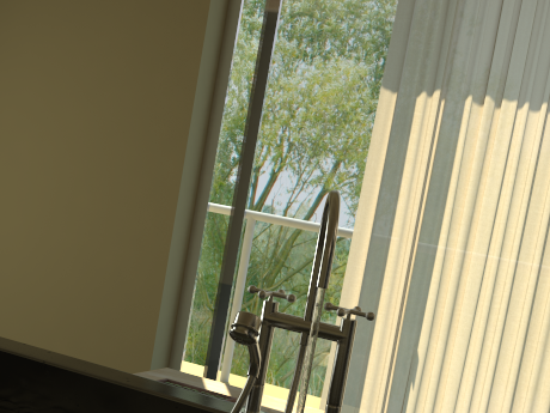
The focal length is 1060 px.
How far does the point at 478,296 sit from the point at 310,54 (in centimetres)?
130

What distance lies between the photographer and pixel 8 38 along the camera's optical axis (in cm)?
506

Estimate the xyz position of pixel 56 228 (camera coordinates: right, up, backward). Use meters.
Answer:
(-1.02, -0.10, -4.91)

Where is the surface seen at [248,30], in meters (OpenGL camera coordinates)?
(-0.12, 0.77, -4.72)

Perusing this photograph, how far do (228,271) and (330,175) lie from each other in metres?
0.63

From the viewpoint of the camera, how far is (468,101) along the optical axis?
409 centimetres

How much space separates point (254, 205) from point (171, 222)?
370 mm

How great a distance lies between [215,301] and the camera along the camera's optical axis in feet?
15.5

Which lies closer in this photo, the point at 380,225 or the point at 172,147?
the point at 380,225

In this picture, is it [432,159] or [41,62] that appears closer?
[432,159]

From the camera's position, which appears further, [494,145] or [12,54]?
[12,54]

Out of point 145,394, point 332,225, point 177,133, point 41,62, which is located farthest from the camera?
point 41,62

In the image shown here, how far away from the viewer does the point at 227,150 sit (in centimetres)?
474

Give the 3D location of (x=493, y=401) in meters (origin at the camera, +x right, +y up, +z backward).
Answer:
(0.82, -0.73, -3.98)

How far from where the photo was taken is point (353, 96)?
4.50 meters

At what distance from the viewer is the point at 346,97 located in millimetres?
4518

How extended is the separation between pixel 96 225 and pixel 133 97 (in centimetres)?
60

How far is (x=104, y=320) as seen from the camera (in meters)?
4.77

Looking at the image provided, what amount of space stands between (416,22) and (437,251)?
89cm

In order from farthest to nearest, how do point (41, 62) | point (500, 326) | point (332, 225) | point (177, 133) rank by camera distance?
point (41, 62), point (177, 133), point (500, 326), point (332, 225)

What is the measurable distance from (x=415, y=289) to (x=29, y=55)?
2.18 meters

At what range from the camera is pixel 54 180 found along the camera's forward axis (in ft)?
16.1

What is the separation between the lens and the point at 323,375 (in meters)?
4.50
